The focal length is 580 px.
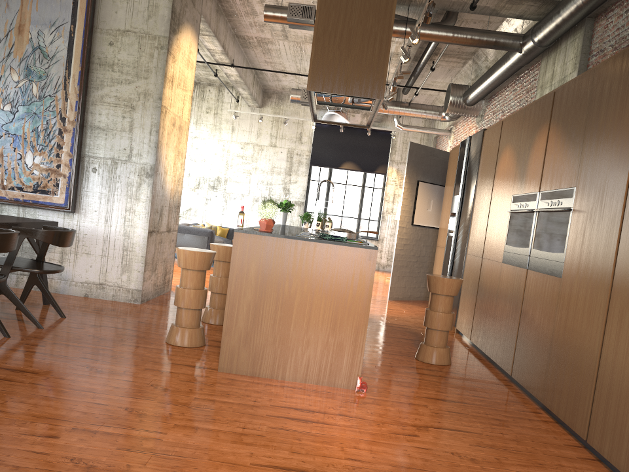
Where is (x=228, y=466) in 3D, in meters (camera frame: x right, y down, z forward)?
(-0.48, 1.29, 3.21)

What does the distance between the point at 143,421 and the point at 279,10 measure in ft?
22.1

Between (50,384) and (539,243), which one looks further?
(539,243)

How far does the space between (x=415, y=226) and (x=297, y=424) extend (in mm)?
8142

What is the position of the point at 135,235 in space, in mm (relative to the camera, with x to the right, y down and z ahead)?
(-2366, -8, 7666)

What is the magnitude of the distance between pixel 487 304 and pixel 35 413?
5.29 metres

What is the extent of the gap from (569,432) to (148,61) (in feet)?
21.0

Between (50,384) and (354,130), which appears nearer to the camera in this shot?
(50,384)

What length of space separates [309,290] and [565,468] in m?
2.34

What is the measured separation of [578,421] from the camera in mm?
4365

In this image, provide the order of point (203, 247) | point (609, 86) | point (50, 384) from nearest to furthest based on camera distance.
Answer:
1. point (50, 384)
2. point (609, 86)
3. point (203, 247)

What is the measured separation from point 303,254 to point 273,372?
3.49 ft

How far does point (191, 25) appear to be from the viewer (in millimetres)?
8565

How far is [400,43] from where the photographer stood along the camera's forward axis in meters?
10.4

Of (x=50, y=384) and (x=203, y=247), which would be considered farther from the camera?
(x=203, y=247)

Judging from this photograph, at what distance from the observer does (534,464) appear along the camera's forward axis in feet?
12.5

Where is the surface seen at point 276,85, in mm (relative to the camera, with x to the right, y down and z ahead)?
(-1160, -4583, 17869)

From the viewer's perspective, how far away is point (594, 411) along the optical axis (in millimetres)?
4144

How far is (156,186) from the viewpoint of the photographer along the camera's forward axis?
781 cm

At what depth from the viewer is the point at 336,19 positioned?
196 inches

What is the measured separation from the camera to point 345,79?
4.99m

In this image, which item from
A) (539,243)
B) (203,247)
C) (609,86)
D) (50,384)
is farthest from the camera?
(203,247)

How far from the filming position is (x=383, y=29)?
4.97 metres
